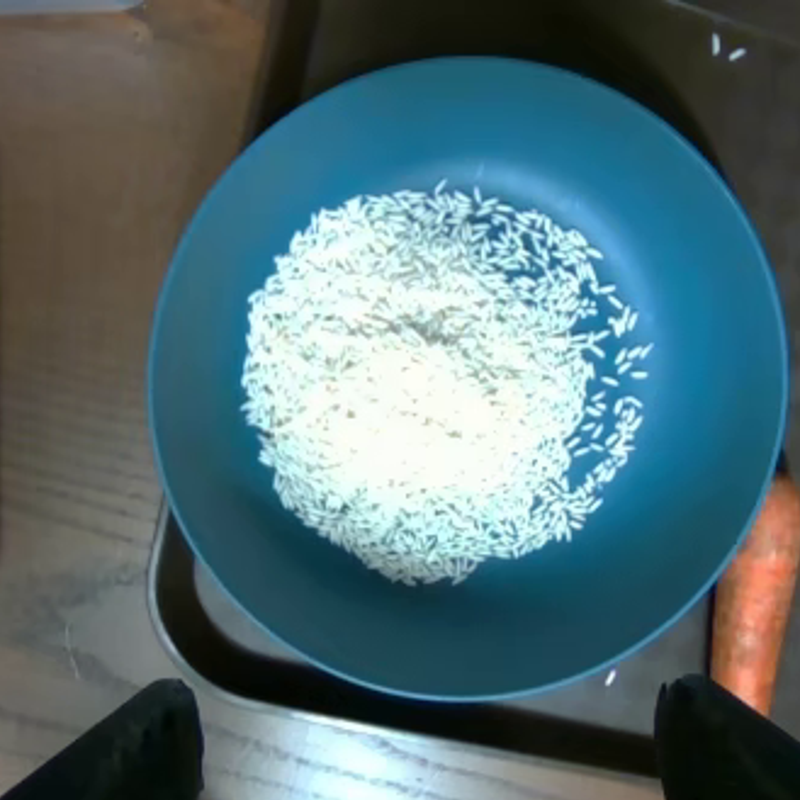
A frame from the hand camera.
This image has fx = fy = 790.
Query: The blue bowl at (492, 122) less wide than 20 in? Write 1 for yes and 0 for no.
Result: 1
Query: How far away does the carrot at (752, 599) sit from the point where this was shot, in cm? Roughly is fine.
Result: approx. 29 cm
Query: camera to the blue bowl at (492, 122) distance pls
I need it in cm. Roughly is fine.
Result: approx. 26 cm
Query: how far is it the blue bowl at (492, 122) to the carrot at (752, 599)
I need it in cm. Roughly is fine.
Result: approx. 19 cm
